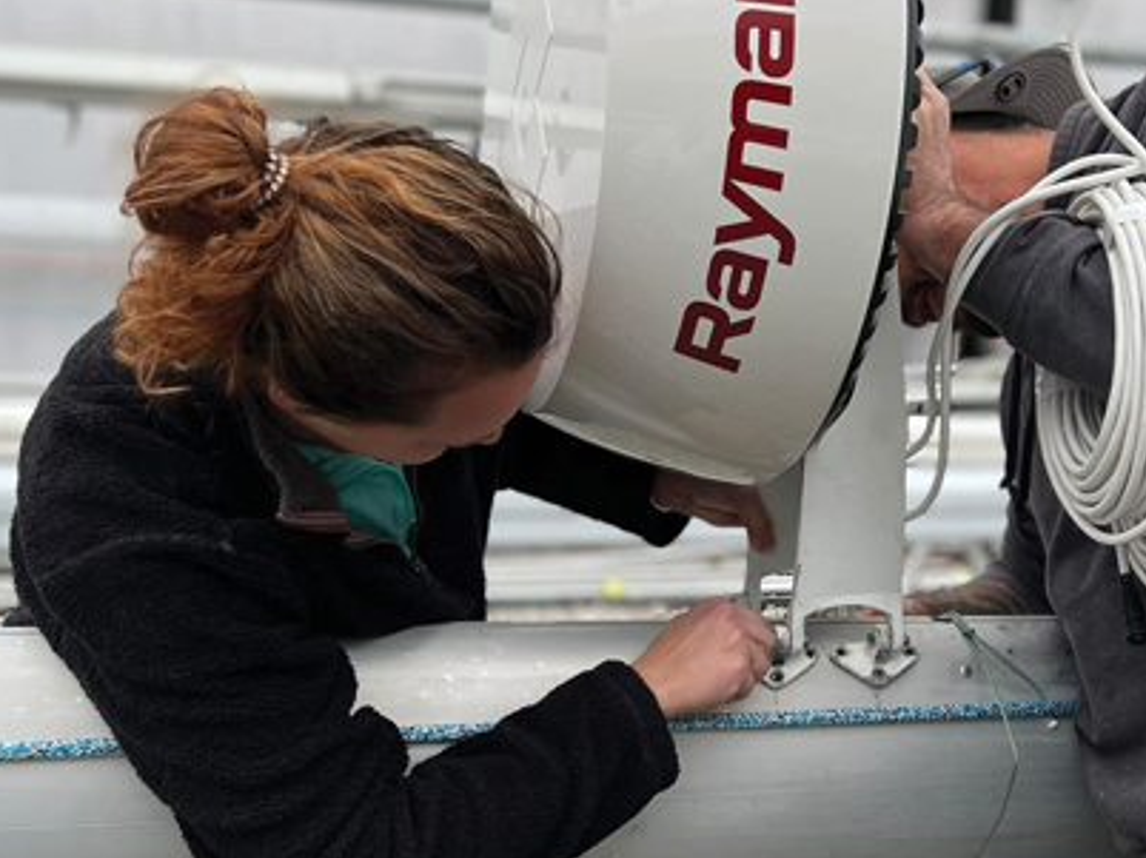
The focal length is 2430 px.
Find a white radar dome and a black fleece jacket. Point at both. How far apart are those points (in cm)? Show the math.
White radar dome: at (711, 78), depth ≈ 158.7 cm
Black fleece jacket: at (269, 671), depth ≈ 162.6 cm
Difference in the image plane ≈ 48.8 cm
Depth difference = 162.6 - 158.7 = 3.9 cm
Distance = √(difference in the image plane² + depth difference²) = √(48.8² + 3.9²) = 49.0 cm
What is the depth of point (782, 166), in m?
1.603
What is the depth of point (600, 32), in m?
1.609
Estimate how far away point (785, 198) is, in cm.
161.2
